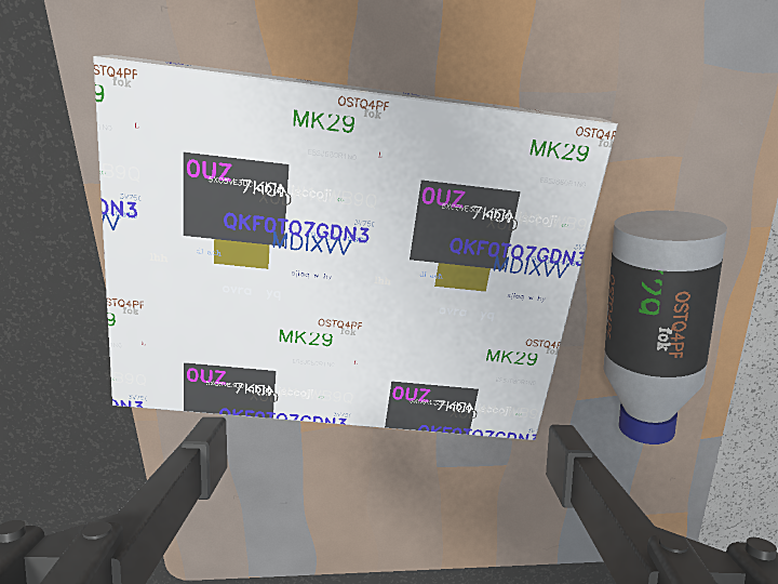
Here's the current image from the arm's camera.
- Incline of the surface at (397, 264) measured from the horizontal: 0°
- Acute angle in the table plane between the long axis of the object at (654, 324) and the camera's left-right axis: 86°
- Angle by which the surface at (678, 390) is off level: 4°
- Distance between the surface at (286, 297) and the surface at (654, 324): 7 in
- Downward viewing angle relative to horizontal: 67°
